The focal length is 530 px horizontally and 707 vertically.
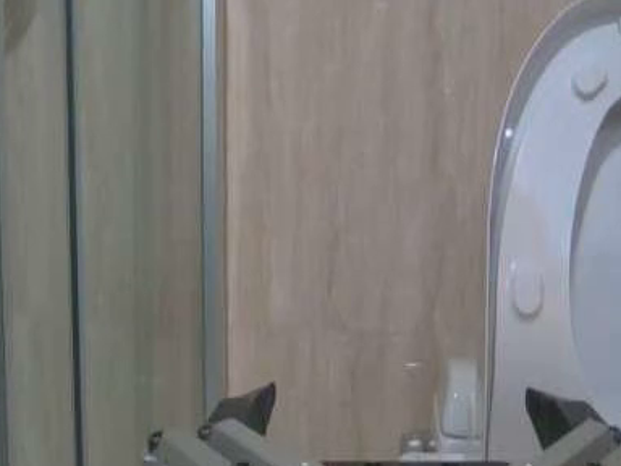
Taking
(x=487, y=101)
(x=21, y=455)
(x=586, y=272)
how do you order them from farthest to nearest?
1. (x=487, y=101)
2. (x=586, y=272)
3. (x=21, y=455)

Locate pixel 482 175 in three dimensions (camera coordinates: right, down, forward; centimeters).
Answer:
(30.6, -7.7, 90.1)

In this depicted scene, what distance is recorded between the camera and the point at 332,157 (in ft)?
3.17

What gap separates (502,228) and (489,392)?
141 mm

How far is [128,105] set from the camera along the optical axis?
0.72 meters

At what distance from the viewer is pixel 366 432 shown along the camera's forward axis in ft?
3.16

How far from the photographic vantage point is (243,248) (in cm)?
100.4

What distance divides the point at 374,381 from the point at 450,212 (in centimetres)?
27.0

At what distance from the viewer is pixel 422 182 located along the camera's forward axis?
3.056ft

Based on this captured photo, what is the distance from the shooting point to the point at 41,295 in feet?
1.75

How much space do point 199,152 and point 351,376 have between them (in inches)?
15.86

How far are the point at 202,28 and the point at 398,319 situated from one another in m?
0.51

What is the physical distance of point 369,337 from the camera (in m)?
0.96

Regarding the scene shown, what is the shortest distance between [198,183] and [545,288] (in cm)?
60.3

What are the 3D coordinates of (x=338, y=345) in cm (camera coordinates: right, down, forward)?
(5.4, 15.5, 96.8)

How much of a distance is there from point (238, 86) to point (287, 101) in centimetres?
9.3

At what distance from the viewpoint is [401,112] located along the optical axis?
0.94 metres

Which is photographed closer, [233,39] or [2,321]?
[2,321]

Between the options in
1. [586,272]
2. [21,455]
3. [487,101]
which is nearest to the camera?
[21,455]

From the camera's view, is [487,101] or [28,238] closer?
[28,238]

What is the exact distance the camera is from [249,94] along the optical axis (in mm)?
989

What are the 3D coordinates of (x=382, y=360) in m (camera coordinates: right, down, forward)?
(0.133, 0.175, 0.954)

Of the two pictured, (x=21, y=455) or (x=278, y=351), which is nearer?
(x=21, y=455)
